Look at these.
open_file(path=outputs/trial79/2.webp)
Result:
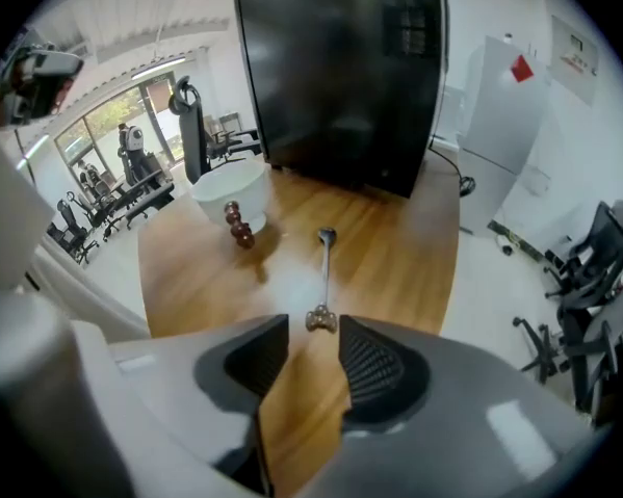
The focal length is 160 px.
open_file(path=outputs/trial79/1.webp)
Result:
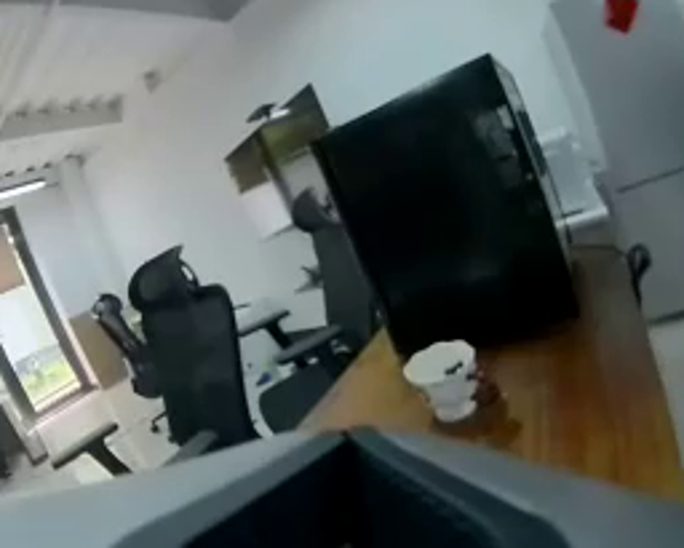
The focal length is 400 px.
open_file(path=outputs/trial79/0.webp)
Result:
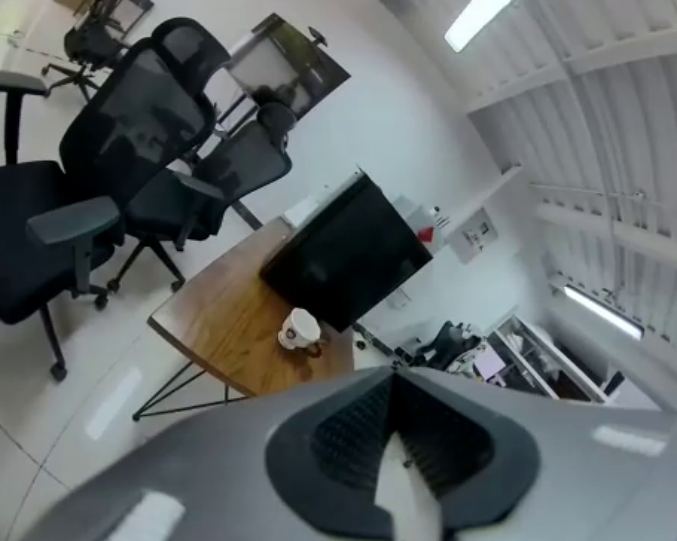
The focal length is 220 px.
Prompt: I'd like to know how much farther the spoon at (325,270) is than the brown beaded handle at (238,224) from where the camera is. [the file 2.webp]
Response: 3.4 centimetres

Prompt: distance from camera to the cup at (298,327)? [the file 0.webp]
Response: 59.6 centimetres

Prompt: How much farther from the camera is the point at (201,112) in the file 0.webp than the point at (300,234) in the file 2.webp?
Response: 33.7 centimetres

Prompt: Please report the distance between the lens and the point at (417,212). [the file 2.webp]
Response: 23.0 centimetres

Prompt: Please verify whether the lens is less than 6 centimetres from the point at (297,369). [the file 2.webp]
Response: No

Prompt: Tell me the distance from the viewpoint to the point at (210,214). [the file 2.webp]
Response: 17.0 centimetres

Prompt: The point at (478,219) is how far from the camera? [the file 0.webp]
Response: 216.9 centimetres

